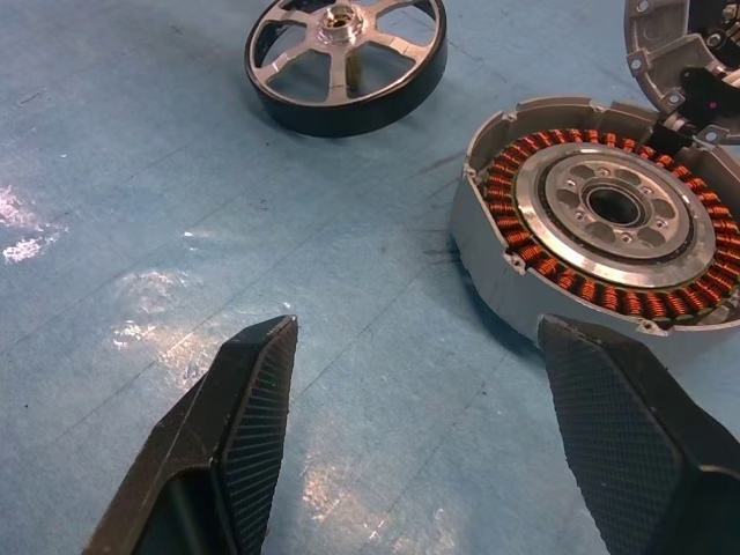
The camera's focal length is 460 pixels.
Input: How far does the camera sit from point (x=444, y=532), in millimeters? Use a full sentence.
Output: Point (x=444, y=532) sits 113 millimeters from the camera.
Input: Find the depth of point (x=232, y=532). Use millimeters. Use a full sentence.
Output: The range from the camera to point (x=232, y=532) is 64 millimeters.
Input: Compute the depth of point (x=44, y=201) in camera coordinates. Use millimeters. Use a full sentence.
Output: The distance between the camera and point (x=44, y=201) comes out to 162 millimeters.
Input: Tell me the distance from the camera to point (x=598, y=164). Use millimeters. Use a full sentence.
Output: Point (x=598, y=164) has a depth from the camera of 150 millimeters.
Input: Along the viewing direction, how far away is point (x=164, y=281), in millimeters? Use a full sentence.
Output: In this image, the depth of point (x=164, y=281) is roughly 148 millimeters.
Input: What's the depth to point (x=374, y=315), in millimeters? Use a full sentence.
Output: From the lens, point (x=374, y=315) is about 144 millimeters away.
